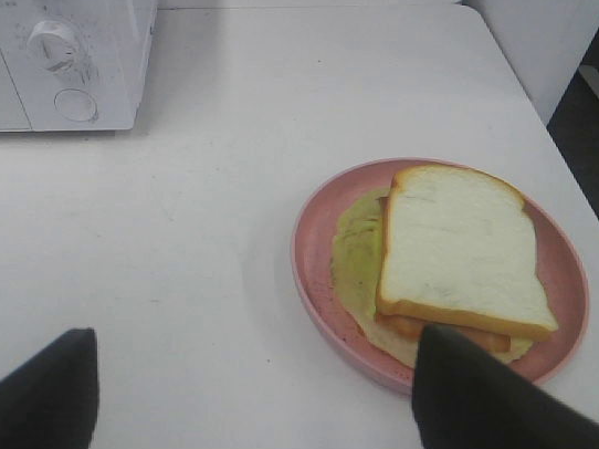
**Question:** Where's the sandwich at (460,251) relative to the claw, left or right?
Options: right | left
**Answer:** right

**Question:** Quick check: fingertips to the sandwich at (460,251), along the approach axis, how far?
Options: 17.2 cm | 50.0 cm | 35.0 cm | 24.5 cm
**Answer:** 24.5 cm

